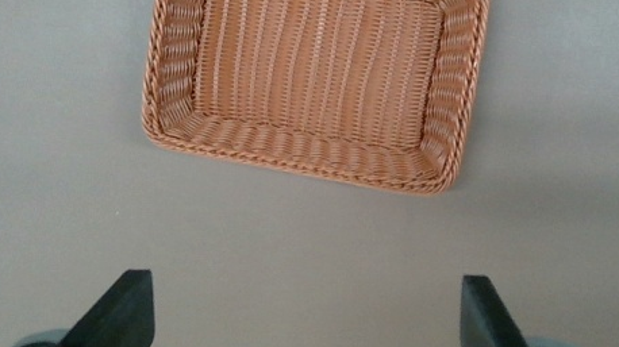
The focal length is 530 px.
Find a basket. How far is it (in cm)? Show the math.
Location: (307, 56)
Opposite edges: (152, 27), (475, 86)
Size in pixels = sqrt((475 - 152)**2 + (86 - 27)**2) = 328 px
Real size ~ 34.5 cm
Distance from the camera = focal length * real size / size in pixels = 530 * 34.5 / 328 = 55.7 cm
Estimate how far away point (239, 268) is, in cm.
63.5
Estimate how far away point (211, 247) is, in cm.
63.3
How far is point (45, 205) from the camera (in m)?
0.631
